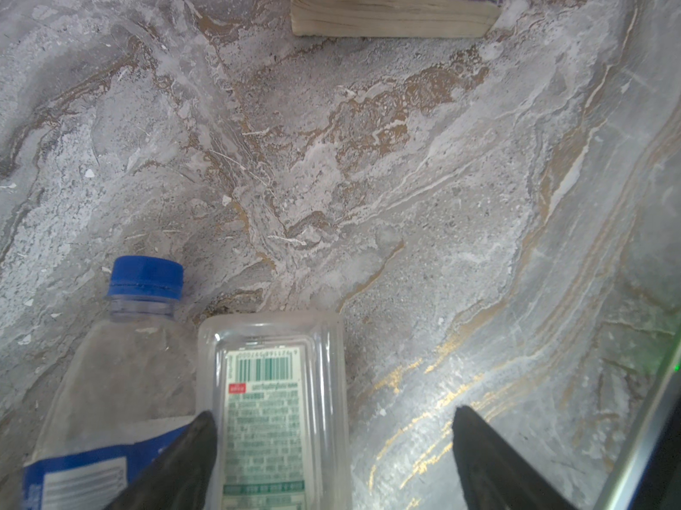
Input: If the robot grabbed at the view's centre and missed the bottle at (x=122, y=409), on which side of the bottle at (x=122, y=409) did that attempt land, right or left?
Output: right
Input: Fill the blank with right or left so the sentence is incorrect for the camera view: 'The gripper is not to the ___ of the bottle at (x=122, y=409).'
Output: right
